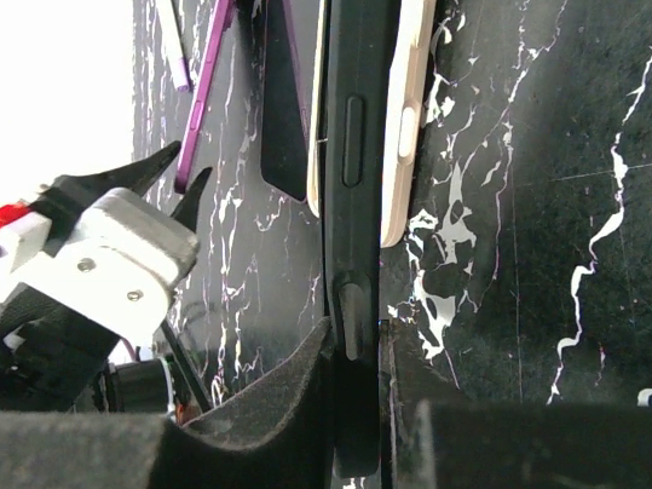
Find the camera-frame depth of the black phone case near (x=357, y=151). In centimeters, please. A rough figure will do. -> Approximately 10 cm
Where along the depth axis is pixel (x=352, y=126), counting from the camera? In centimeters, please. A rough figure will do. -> Approximately 10 cm
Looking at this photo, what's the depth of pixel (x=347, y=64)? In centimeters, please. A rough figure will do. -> Approximately 10 cm
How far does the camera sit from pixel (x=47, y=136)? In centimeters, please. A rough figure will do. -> Approximately 70 cm
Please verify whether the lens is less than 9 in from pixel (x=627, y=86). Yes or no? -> Yes
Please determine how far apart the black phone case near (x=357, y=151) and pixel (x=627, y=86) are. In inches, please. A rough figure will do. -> Approximately 4 in
